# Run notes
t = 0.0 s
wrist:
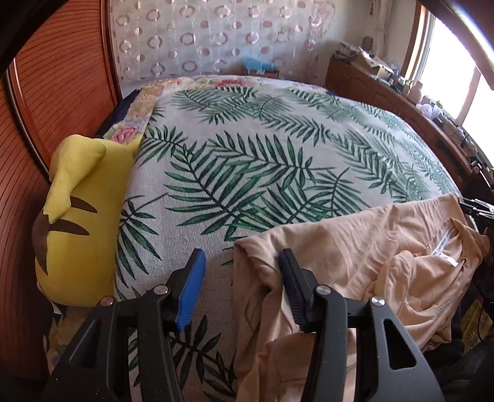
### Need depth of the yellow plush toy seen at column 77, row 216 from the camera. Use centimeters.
~24 cm

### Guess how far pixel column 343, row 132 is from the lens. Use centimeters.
~25 cm

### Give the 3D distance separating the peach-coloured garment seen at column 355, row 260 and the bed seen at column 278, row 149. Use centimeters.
~14 cm

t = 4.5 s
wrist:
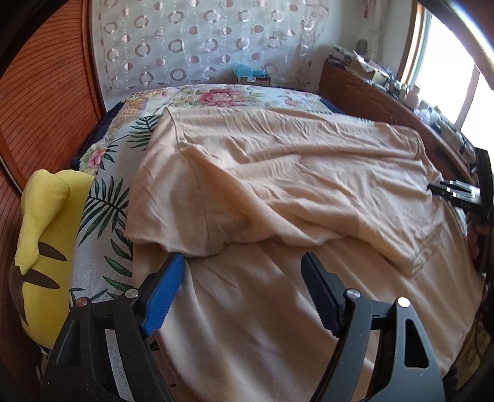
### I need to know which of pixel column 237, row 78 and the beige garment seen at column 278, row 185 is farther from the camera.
Pixel column 237, row 78

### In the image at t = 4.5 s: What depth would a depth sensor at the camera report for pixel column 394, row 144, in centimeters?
~26 cm

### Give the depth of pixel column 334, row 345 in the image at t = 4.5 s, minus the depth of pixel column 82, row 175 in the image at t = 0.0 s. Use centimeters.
-17 cm

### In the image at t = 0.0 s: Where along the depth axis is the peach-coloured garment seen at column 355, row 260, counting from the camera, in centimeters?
~13 cm

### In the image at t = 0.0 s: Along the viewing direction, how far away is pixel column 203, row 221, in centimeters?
~15 cm

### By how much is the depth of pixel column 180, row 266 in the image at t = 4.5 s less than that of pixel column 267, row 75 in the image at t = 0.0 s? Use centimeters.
138 cm

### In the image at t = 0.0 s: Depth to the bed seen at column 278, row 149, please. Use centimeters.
~21 cm

